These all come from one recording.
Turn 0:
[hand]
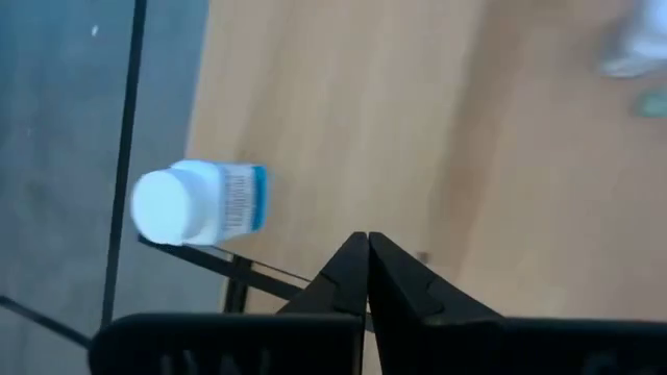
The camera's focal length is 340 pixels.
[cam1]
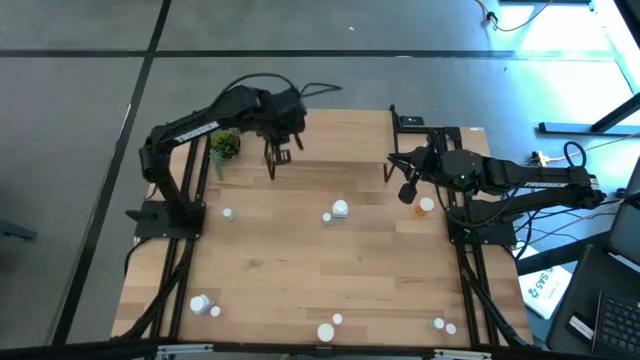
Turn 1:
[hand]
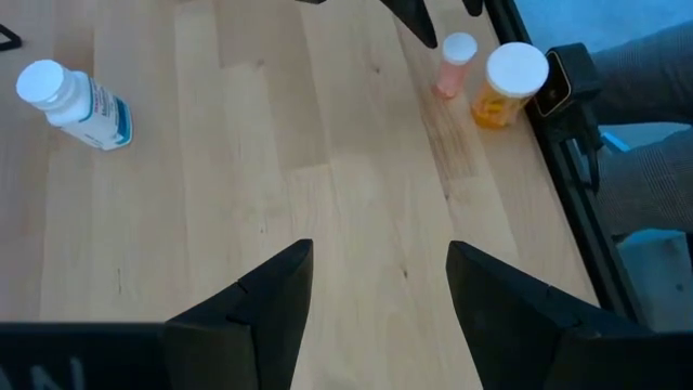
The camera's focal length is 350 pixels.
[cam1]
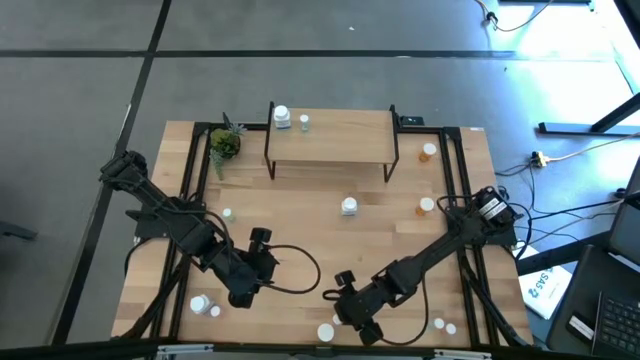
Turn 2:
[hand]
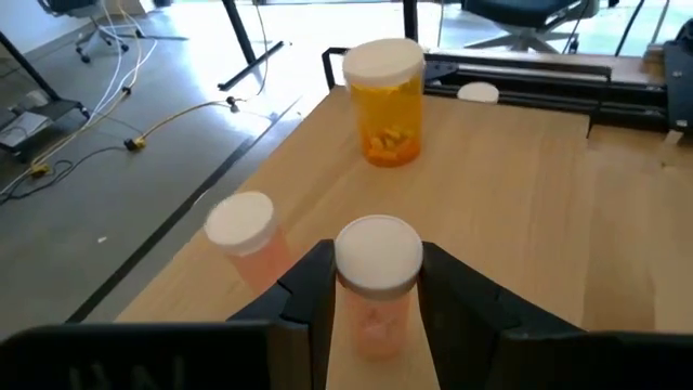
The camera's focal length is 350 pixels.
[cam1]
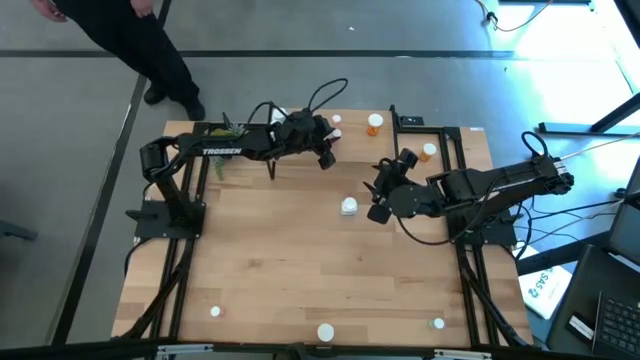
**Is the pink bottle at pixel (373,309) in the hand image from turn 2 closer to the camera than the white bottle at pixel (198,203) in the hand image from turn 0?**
yes

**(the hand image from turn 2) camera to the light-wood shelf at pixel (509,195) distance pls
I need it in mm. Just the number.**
195

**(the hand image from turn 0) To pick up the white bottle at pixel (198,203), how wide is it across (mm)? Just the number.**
50

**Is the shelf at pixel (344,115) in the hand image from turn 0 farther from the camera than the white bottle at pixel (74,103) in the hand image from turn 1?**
no

